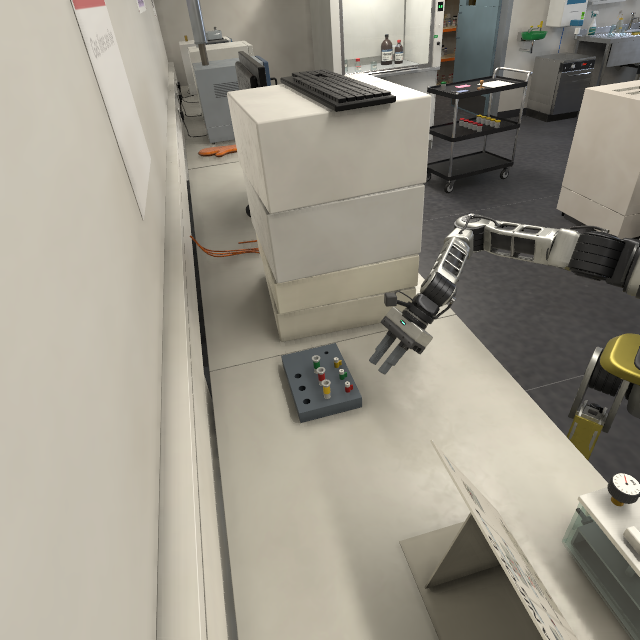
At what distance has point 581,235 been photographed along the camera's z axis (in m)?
0.987

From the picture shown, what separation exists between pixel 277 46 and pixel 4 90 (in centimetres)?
550.2

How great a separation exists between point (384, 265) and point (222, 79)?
222.8 centimetres

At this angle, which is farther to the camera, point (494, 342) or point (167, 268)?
point (494, 342)

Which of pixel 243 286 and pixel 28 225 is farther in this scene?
pixel 243 286

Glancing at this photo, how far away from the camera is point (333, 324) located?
4.236 ft

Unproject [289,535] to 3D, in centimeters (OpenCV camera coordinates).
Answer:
(-5.6, 39.5, 83.6)

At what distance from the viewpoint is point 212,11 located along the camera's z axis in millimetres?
4792

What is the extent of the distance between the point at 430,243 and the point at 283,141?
279.0 centimetres

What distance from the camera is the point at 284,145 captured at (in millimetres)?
969

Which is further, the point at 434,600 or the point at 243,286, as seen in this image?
the point at 243,286

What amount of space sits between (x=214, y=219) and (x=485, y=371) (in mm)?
1378

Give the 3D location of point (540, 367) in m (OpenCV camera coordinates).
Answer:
(1.157, 0.249, 2.394)

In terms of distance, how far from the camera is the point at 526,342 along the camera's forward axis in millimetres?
2560

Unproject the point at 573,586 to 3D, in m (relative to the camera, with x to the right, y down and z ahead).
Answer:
(0.407, 0.428, 0.732)

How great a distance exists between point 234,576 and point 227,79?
2.842 meters

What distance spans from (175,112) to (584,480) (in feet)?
9.312

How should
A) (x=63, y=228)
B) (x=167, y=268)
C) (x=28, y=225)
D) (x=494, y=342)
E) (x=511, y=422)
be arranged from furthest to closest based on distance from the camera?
(x=494, y=342) → (x=167, y=268) → (x=511, y=422) → (x=63, y=228) → (x=28, y=225)

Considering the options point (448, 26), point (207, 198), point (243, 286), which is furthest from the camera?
point (448, 26)

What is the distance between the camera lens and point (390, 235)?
117.4 cm

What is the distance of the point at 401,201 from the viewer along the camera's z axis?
1128mm

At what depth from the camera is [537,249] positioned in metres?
1.053

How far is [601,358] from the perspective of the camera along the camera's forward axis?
1168 millimetres
